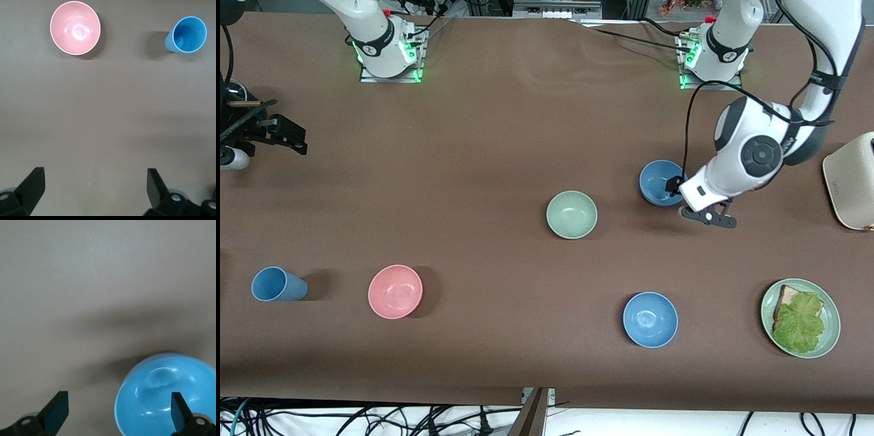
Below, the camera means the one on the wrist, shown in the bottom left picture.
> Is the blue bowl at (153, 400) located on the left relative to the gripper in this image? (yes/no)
no
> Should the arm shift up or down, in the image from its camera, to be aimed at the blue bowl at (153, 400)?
down
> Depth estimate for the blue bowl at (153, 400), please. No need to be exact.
26 centimetres
